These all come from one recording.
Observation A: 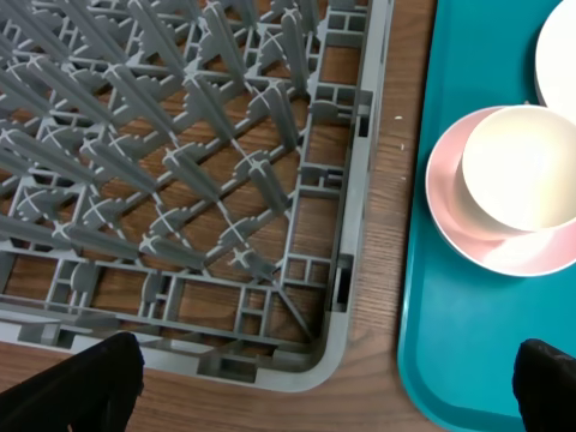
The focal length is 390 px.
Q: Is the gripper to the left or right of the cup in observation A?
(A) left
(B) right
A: (A)
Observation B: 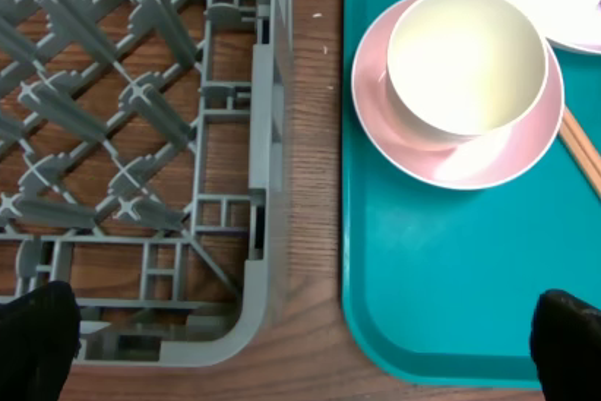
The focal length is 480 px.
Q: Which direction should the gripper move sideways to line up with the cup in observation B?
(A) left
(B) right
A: (B)
